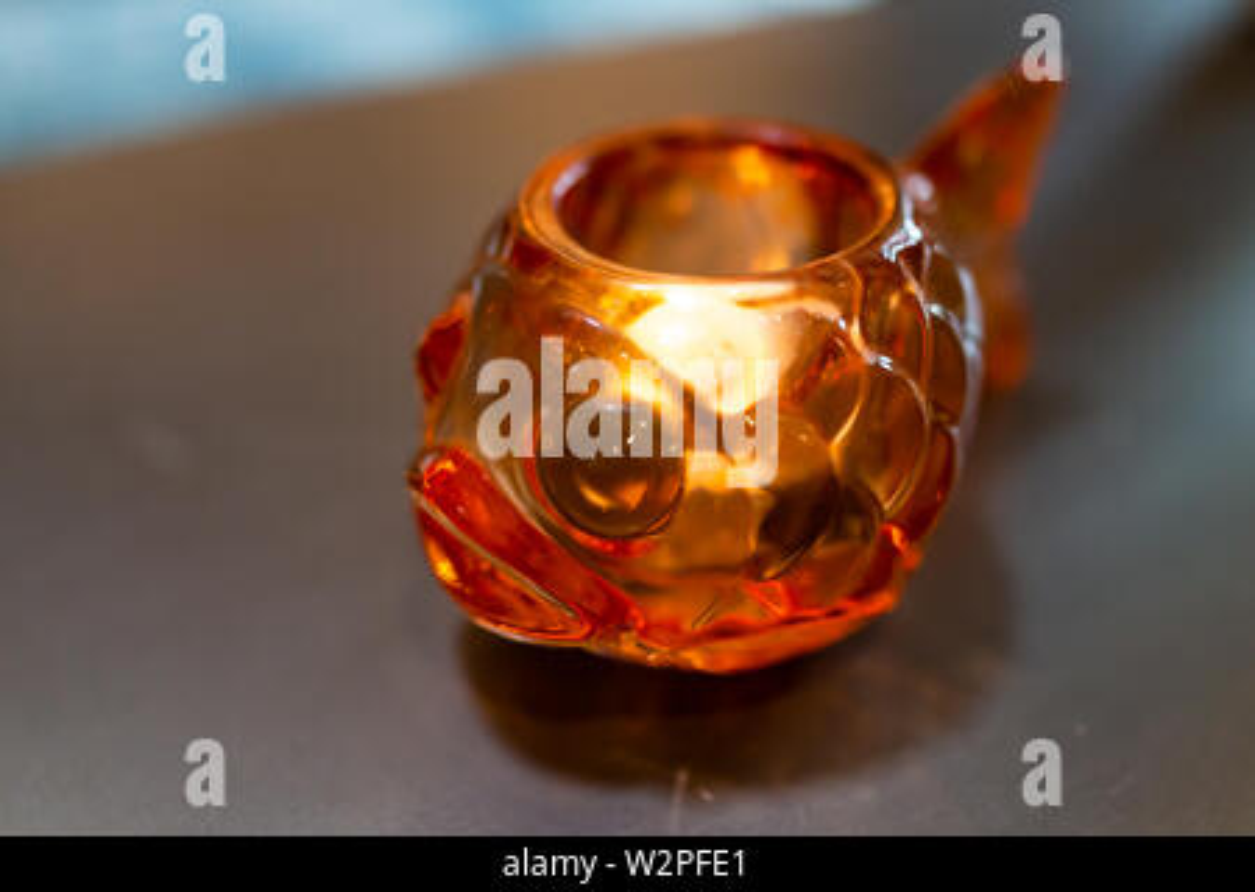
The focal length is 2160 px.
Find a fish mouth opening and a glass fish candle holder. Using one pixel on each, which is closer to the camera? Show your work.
Fish mouth opening: pixel (715, 199), depth ~ 33.1 cm
Glass fish candle holder: pixel (723, 380), depth ~ 27.4 cm
Depths: 27.4 < 33.1
Closer: glass fish candle holder
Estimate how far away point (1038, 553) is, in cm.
33.1
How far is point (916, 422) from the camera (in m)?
0.283
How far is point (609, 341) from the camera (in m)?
0.276
